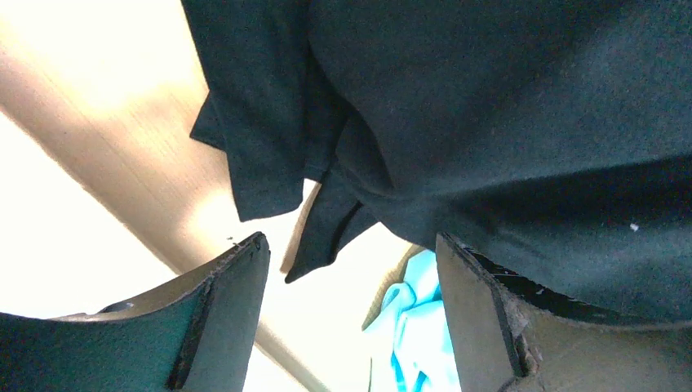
Relative to the camera, is the spot at pixel <1, 144> nearer than the spot at pixel <156, 236>? Yes.
Looking at this photo, what's the depth of the spot at pixel <604, 287>, in centimetres? ~13.2 centimetres.
what is distance of the spot at pixel <578, 219> to the camera
Use centimetres. ~11.4 centimetres.
What depth would a depth sensor at the camera report for the spot at pixel <73, 217>, in centimetres? ~12.8 centimetres.
What's the distance from my viewpoint to the spot at pixel <334, 158>, in centimetres? ~23.0 centimetres.
Check whether the distance from the camera to the spot at pixel <33, 51> exceeds 10 centimetres. Yes.
